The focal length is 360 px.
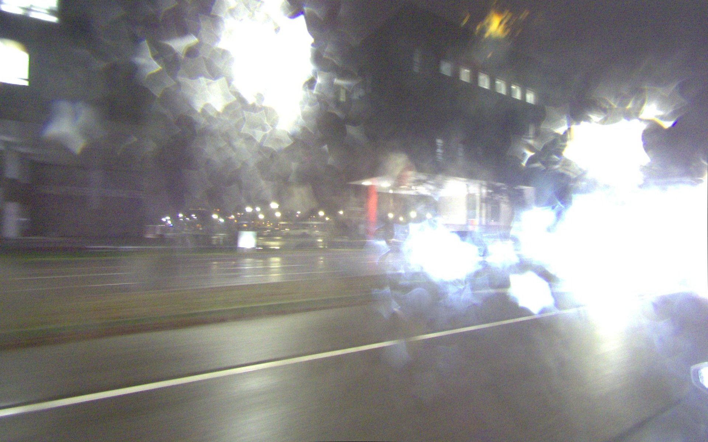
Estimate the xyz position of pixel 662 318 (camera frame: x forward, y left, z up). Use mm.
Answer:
(18930, -15916, -4775)

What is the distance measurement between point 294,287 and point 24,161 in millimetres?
41682

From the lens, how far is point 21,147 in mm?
29266

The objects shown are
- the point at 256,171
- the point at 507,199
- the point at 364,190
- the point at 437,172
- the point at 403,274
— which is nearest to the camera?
the point at 403,274

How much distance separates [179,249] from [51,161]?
83.9 feet

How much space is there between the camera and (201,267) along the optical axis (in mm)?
12465

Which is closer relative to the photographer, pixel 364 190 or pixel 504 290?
pixel 504 290

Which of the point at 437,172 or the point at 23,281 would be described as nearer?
the point at 23,281

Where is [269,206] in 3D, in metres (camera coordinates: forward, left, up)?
(29.87, 7.17, 1.34)

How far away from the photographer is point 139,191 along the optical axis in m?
39.7

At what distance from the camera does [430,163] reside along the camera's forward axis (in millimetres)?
30860

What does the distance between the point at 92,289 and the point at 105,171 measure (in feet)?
122

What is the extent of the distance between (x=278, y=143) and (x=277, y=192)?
11.1ft

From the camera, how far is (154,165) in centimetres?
1894

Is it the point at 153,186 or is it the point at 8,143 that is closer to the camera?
the point at 153,186

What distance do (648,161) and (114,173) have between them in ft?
149

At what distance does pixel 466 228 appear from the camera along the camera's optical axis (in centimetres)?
4104

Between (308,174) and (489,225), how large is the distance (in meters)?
27.5

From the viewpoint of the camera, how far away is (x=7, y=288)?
7.55 metres

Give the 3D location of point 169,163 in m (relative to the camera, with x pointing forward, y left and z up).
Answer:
(19.43, 10.00, 3.08)

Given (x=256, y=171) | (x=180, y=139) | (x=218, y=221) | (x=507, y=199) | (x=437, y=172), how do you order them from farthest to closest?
(x=507, y=199)
(x=437, y=172)
(x=218, y=221)
(x=256, y=171)
(x=180, y=139)

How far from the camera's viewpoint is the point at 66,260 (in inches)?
613

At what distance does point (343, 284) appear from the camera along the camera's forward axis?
744 cm
